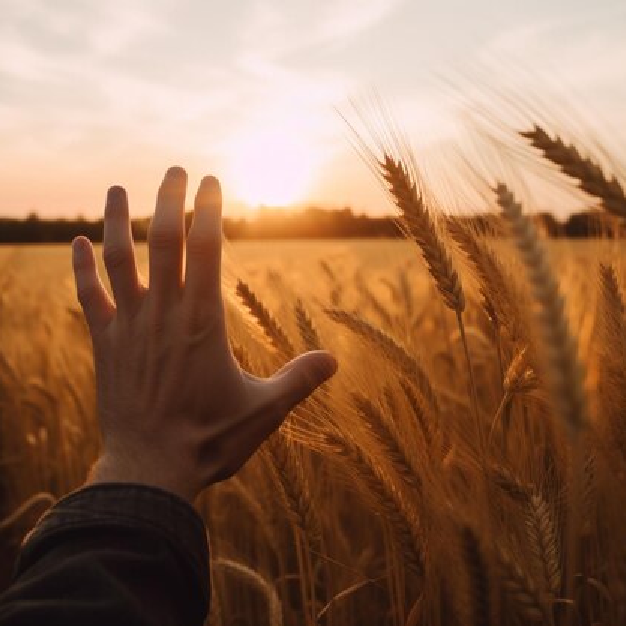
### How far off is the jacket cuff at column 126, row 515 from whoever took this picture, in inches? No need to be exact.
Maybe 23 inches.

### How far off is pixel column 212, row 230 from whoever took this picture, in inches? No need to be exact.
Maybe 26 inches.

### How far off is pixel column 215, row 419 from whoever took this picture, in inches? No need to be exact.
Maybe 25 inches.

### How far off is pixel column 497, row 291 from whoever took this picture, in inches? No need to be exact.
Maybe 31 inches.

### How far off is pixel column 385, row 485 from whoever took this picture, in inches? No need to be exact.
Maybe 28 inches.

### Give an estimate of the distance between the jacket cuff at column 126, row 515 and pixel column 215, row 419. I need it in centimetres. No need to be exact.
Best guess: 10 centimetres.

